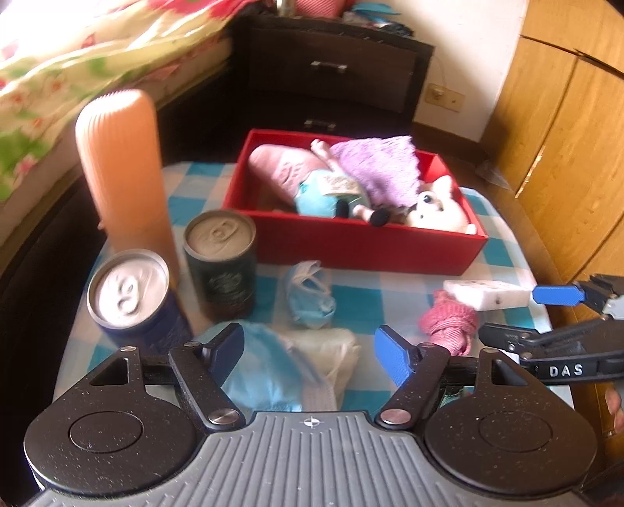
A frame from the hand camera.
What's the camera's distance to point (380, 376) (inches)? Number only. 9.6
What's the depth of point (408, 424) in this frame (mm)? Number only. 57
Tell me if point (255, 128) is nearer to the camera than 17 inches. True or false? False
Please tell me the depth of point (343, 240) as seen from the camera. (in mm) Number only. 282
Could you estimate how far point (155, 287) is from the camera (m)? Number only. 0.144
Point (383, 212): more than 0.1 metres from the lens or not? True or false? True
